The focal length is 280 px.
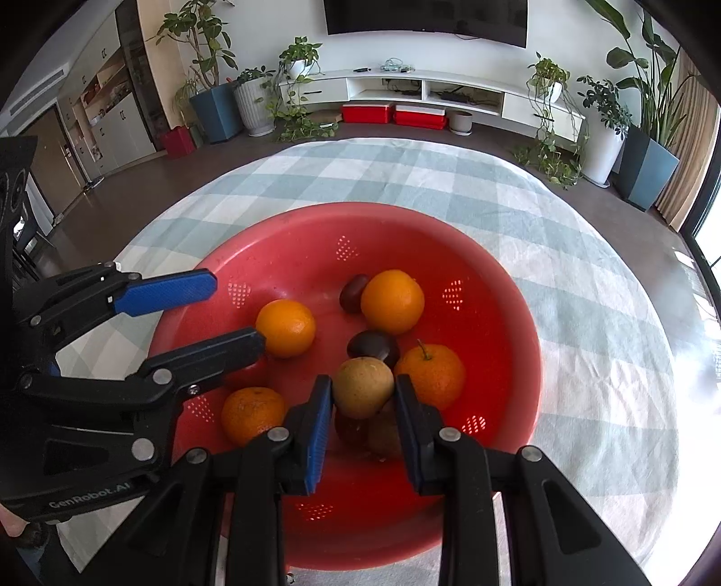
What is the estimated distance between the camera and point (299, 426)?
80 mm

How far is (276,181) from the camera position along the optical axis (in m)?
0.331

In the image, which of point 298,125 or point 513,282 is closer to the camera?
point 513,282

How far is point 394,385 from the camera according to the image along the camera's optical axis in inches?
4.33

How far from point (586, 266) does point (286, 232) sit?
27.8 cm

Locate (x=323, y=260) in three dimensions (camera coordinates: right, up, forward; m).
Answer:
(-0.027, 0.037, 0.191)

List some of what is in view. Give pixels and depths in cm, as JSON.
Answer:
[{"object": "tan pear", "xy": [362, 388], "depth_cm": 10.6}, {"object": "stemmed orange", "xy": [430, 377], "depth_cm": 13.1}]

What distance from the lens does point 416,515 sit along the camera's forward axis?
7.7 cm

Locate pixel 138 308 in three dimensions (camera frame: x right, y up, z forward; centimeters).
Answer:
(-11.7, 0.2, 11.1)

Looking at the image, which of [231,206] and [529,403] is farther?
[231,206]

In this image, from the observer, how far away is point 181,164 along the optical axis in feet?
5.895

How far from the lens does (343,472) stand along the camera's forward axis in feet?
0.409

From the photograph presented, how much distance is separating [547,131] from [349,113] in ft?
4.529

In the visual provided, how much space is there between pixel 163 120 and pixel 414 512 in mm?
3416

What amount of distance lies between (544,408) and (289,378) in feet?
0.545

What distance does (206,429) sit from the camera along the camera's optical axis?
0.117m

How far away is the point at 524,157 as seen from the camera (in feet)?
4.213

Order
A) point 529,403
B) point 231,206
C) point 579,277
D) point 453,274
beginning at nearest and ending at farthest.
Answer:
point 529,403
point 453,274
point 579,277
point 231,206
